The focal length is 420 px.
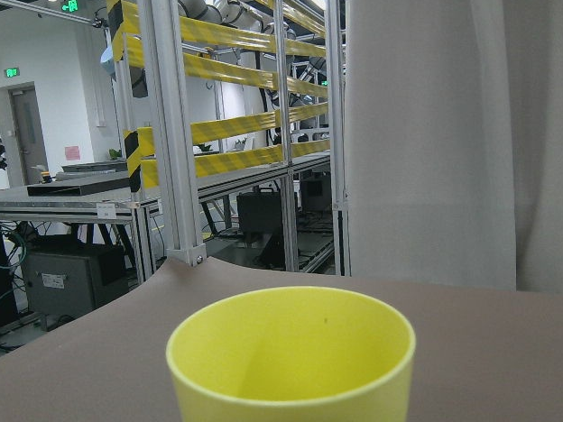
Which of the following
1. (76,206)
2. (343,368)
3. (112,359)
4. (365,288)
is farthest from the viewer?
(76,206)

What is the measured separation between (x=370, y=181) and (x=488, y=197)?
0.257 m

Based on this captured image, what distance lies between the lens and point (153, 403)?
0.254m

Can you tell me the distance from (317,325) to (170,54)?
374 millimetres

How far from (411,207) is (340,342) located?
857 millimetres

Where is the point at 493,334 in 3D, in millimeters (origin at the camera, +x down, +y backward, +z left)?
(89, -303, -154)

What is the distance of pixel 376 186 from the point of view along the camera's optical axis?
992 mm

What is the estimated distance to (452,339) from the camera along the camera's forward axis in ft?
0.987

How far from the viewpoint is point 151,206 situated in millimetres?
1331

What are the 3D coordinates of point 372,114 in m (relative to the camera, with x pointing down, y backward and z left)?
(-0.226, -0.977, -0.211)

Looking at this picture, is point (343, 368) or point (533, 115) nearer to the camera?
point (343, 368)

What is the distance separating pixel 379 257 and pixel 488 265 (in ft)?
0.773

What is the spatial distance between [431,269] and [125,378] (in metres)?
0.831

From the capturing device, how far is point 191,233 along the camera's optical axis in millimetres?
476

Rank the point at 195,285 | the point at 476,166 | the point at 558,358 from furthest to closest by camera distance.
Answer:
the point at 476,166
the point at 195,285
the point at 558,358

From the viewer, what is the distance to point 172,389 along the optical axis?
26.7cm

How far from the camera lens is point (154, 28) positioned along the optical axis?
0.440 m

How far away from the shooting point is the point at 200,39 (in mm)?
1652

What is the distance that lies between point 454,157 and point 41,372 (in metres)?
0.852

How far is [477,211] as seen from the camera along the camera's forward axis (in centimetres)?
88.5

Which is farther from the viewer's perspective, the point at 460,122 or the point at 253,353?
the point at 460,122

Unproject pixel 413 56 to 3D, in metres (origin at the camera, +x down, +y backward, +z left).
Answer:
(-0.343, -0.932, -0.293)

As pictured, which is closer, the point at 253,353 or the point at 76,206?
the point at 253,353
